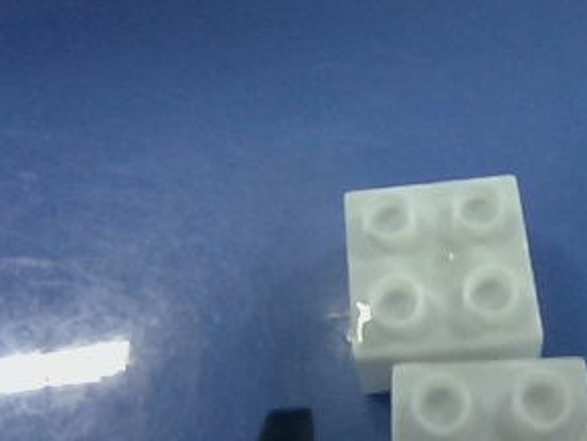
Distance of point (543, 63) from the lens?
Around 8.0 inches
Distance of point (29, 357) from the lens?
Around 7.5 inches
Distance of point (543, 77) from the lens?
Around 7.9 inches
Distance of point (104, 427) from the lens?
Around 7.2 inches
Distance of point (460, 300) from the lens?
Around 6.3 inches
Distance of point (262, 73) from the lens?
Around 8.4 inches
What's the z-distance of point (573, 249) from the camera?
Around 7.2 inches
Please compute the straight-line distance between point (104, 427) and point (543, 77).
Around 4.5 inches
